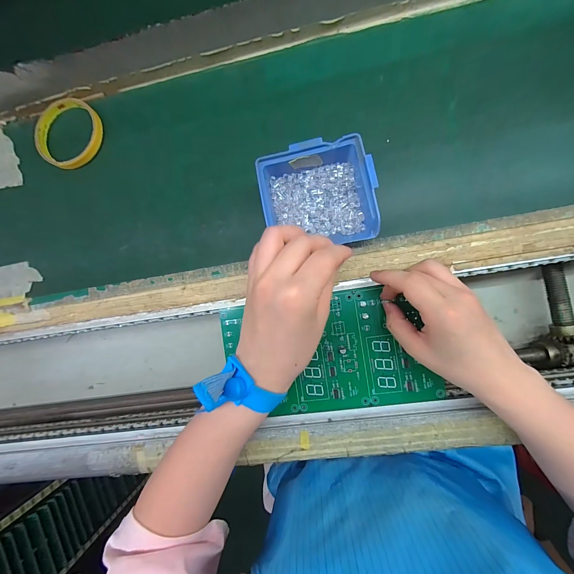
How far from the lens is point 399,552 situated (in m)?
0.198

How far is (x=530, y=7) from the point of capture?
272 millimetres

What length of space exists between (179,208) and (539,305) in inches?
18.94

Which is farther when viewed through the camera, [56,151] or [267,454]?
[56,151]

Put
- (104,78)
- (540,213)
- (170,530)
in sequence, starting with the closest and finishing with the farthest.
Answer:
(170,530), (540,213), (104,78)

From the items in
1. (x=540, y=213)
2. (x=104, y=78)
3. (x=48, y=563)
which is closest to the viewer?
(x=540, y=213)

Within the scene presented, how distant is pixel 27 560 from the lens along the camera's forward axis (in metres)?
0.521

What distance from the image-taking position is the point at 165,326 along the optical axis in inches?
17.19

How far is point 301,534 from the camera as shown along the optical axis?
22.7cm

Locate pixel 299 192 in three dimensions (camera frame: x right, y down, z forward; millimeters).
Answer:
(13, -100, 286)

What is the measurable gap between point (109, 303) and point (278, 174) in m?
0.246

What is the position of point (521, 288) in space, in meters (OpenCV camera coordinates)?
(0.323, 0.002, 0.374)

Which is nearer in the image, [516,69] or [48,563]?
[516,69]

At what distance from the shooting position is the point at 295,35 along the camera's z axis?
0.298 metres

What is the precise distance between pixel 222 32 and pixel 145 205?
7.87 inches

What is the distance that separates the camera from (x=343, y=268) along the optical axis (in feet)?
0.948

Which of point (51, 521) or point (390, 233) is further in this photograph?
point (51, 521)

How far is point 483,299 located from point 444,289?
215mm

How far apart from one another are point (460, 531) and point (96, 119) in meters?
0.540

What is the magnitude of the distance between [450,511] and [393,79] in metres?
0.407

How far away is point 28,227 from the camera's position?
1.141 ft

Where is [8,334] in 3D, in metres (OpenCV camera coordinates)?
(-0.353, 0.060, 0.344)

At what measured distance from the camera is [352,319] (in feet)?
0.972
